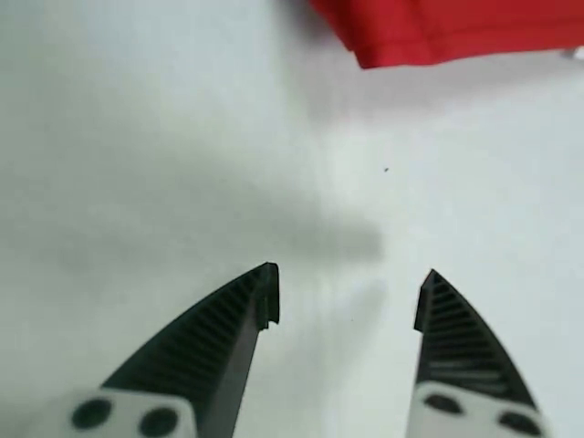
Q: How far does the camera sit from the point at (113, 94), in centimetres? Reply in plain English.
A: The camera is 12.1 cm from the point at (113, 94).
Q: What distance separates the point at (43, 70) from the point at (192, 255), in centimetres? Reply in plain English.
A: I'd say 6.9 cm.
Q: Estimate the real-world distance between the point at (113, 94) and the point at (316, 194). Measure in centimetres. Reply in plain English.
A: About 6.7 cm.
Q: How far back from the lens is the point at (230, 251), in centimetres? Reply in plain English.
A: The point at (230, 251) sits about 13.5 cm away.
